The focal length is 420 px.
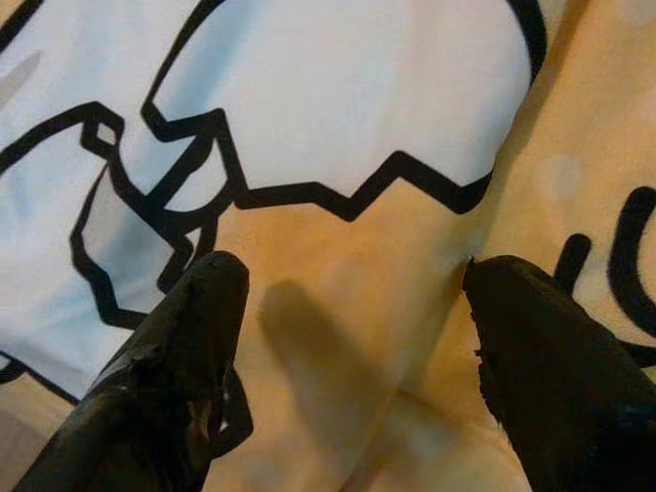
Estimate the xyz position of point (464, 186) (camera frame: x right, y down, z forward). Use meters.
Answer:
(0.034, -0.014, 0.101)

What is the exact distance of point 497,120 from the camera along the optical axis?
0.321ft

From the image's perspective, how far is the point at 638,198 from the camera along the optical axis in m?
0.098

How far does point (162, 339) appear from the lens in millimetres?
66

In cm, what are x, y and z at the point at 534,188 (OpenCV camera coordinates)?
(5.2, -1.4, 10.3)

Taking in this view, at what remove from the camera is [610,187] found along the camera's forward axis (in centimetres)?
9.9

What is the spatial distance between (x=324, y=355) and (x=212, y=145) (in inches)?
2.65

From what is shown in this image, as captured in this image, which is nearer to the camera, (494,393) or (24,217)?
(494,393)

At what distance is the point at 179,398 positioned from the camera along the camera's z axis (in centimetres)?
6.3

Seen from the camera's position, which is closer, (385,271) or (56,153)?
(385,271)

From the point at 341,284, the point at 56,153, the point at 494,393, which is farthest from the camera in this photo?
the point at 56,153

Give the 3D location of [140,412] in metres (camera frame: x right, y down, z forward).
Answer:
(-0.026, 0.023, 0.057)

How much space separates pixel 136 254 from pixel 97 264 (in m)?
0.013

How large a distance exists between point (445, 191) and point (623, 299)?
5.1 centimetres

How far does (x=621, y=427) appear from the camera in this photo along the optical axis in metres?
0.056

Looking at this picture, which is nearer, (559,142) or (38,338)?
(559,142)

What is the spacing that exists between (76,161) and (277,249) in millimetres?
74

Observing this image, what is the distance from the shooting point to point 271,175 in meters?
0.115

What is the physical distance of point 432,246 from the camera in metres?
0.103

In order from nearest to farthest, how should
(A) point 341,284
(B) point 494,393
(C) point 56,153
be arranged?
1. (B) point 494,393
2. (A) point 341,284
3. (C) point 56,153

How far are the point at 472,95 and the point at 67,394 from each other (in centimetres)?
14.8

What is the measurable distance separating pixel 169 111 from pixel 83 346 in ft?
0.247

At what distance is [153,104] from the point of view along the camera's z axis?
0.417 feet
